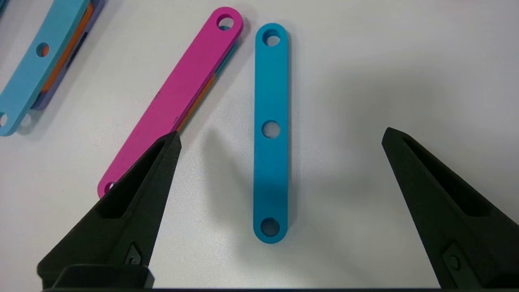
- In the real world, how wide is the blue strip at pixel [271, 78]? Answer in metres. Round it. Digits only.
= 0.02
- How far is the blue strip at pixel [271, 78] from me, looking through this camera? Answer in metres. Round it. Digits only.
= 0.14
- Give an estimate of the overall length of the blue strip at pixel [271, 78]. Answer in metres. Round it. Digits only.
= 0.12
